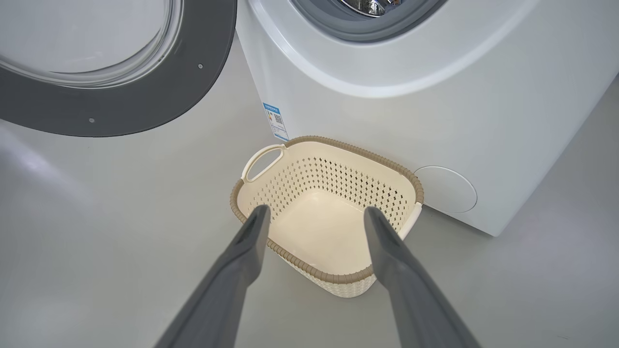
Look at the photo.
What is the distance between the blue label at <276, 121> and the washing machine at <387, 121>, measured point to point? No need to be exact.
=> 33 cm
How do the blue label at <276, 121> and the washing machine at <387, 121> compare, which is closer to the camera?
=> the washing machine
quick q: the surface at <53, 208> under 29 cm from the cam? Answer yes or no.
=> no
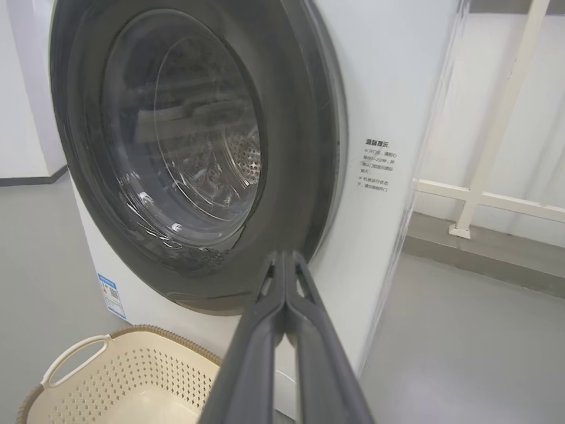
What is the distance between the surface at <99, 30> and the white railing at <488, 201>, measured point to point? No need to be exact.
=> 107 cm
How do the white railing at <488, 201> and the surface at <99, 30> compare, which is closer to the camera?
=> the surface at <99, 30>
quick q: the surface at <286, 122> under 50 cm from the cam? Answer yes or no.
=> yes
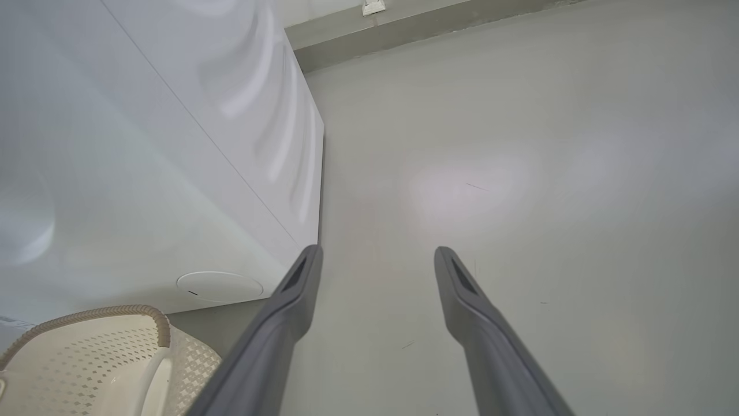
What is the distance between the wall skirting at <404, 35> and the washing machine at <144, 144>, measured point to point? No need to be exact.
=> 82 cm
How do the washing machine at <144, 144> and the wall skirting at <404, 35> compare, which is closer to the camera?
=> the washing machine
quick q: the surface at <652, 279> under 20 cm from the cam? Answer yes or no.
=> no
